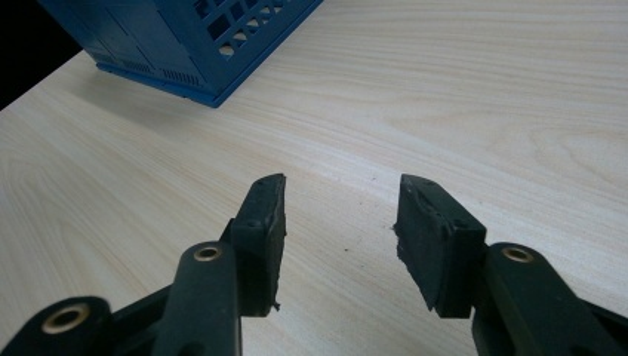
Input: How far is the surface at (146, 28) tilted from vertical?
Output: 1°
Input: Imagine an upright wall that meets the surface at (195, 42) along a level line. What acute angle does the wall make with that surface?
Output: 0°
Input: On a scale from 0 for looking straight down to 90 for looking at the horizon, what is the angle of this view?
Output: 40°
